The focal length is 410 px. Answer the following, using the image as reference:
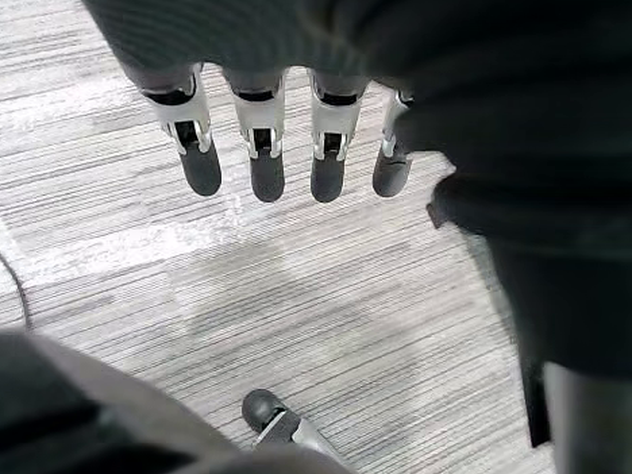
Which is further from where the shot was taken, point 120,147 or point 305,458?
point 120,147

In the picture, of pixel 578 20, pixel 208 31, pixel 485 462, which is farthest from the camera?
pixel 485 462

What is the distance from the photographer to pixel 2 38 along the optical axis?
0.68 meters

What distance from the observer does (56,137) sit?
2.093ft

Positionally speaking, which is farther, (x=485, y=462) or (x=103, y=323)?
(x=485, y=462)

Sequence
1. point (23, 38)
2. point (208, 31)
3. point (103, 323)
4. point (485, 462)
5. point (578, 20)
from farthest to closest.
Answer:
point (23, 38) → point (485, 462) → point (103, 323) → point (208, 31) → point (578, 20)

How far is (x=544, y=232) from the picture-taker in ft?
0.14

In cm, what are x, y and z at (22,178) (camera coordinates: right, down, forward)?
(-43.9, -8.6, 60.6)

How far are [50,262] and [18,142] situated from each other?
0.662ft

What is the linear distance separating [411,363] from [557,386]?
623 millimetres

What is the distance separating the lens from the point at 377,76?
0.06 meters

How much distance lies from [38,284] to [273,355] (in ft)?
1.14

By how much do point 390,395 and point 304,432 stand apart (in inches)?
5.77

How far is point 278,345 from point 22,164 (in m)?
0.47

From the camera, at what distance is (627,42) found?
38 millimetres

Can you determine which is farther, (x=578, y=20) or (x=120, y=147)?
(x=120, y=147)

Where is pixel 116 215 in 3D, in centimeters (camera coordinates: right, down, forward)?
(-30.3, -3.2, 61.7)

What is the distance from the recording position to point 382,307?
0.65 meters

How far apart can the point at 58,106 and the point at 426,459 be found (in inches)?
31.20

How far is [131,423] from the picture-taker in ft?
0.26

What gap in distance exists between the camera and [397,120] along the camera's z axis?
0.07 metres

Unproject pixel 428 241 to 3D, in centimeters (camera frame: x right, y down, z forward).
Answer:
(19.4, 0.8, 70.7)

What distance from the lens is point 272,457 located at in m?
0.07
